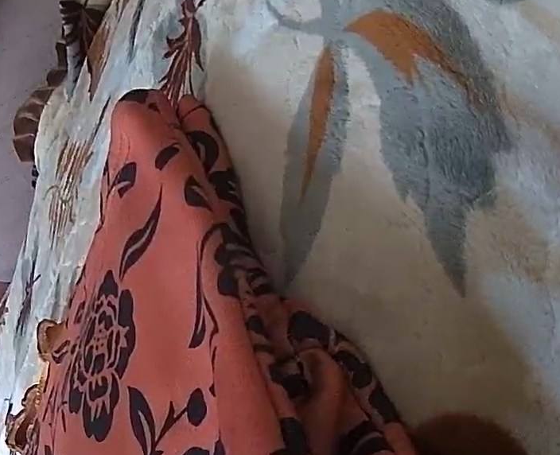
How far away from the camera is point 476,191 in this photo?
10.2 centimetres

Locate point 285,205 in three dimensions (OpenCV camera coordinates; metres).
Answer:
(0.002, -0.007, 0.160)

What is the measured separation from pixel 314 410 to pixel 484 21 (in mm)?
102

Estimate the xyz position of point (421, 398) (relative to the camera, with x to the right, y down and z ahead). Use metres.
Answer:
(0.033, 0.037, 0.103)

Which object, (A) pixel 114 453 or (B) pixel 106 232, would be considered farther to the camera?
(B) pixel 106 232

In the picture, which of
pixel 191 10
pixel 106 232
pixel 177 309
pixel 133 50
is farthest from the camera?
pixel 133 50

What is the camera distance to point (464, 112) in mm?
107

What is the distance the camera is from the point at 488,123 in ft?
0.332

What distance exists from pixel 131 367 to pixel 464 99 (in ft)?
0.480

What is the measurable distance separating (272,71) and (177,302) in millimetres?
98

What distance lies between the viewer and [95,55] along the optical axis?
503 mm

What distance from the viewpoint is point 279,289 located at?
0.154m

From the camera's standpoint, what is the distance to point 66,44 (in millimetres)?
517

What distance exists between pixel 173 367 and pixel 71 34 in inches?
19.64

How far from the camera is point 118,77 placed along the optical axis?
0.400 m

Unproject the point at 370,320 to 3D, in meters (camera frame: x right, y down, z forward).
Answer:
(0.023, 0.023, 0.120)

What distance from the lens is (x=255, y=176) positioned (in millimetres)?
181

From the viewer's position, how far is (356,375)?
0.356 feet

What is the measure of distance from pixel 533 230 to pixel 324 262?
0.207ft

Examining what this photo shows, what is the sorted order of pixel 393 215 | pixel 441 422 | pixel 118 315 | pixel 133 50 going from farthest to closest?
pixel 133 50, pixel 118 315, pixel 393 215, pixel 441 422

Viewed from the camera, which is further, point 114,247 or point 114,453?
point 114,247

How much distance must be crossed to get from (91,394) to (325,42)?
0.174 meters

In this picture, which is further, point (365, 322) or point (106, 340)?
point (106, 340)
